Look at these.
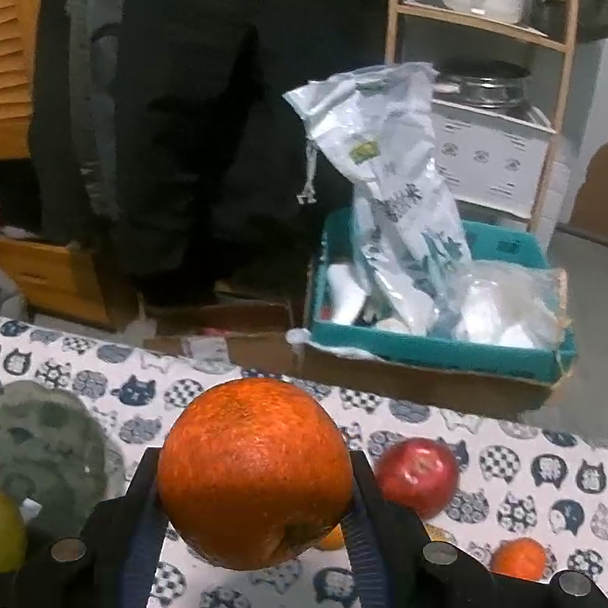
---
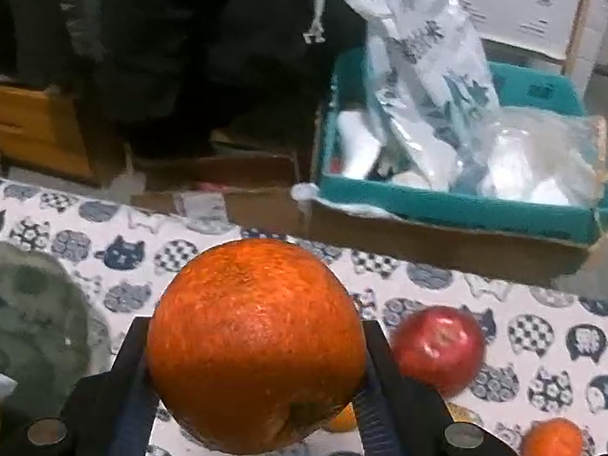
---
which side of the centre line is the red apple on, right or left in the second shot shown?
Right.
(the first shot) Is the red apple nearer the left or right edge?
Right.
